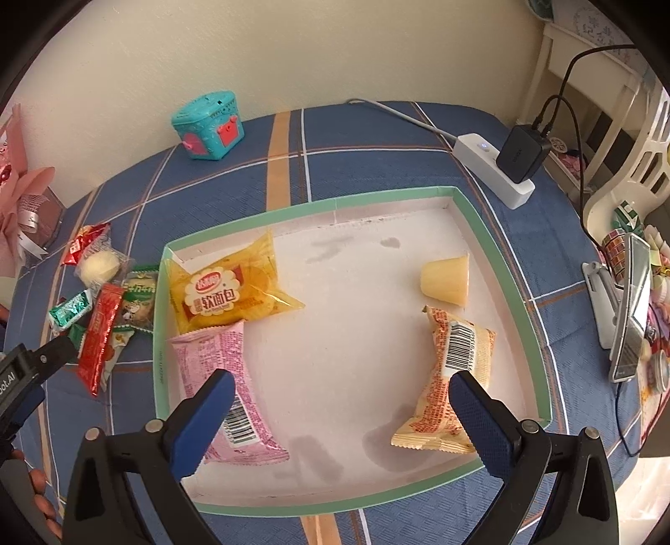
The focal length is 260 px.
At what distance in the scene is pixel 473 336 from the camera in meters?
0.148

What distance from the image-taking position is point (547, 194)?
0.845 ft

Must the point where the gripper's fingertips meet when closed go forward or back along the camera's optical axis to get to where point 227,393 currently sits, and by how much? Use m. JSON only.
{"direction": "back", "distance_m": 0.037}

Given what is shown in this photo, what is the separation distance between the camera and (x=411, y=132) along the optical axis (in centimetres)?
29.8

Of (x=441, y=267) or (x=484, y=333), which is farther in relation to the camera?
(x=441, y=267)

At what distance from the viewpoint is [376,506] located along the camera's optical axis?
13.7cm

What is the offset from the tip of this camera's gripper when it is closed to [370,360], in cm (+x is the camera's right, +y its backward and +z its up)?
(2.1, -5.2, -1.1)

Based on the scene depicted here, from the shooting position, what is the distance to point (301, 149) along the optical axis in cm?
27.8

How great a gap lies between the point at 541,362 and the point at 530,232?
0.161 metres

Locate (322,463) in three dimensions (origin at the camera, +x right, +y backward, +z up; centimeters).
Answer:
(-1.2, -15.2, -11.7)

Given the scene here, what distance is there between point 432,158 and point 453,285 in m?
0.197

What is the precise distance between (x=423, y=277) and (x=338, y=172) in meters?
0.154

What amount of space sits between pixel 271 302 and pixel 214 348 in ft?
0.164

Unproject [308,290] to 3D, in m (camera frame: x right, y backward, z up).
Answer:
(-0.024, -0.205, 0.004)

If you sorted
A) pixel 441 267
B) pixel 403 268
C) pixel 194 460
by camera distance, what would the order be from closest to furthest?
pixel 194 460 < pixel 441 267 < pixel 403 268

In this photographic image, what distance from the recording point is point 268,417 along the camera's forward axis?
0.544ft

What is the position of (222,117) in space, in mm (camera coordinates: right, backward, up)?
(-151, -251, 231)

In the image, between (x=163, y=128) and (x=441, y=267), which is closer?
(x=441, y=267)

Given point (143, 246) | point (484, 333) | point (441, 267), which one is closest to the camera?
point (484, 333)

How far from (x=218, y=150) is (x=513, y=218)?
379 millimetres

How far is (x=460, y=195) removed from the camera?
21.0 cm

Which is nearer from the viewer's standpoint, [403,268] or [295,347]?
[295,347]

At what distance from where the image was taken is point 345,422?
164mm

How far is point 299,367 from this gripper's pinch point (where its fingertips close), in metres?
0.062

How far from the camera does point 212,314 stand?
0.160m

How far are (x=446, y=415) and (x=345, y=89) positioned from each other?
452mm

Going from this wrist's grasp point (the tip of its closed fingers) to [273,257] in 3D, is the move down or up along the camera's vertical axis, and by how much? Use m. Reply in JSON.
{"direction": "up", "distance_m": 0.065}
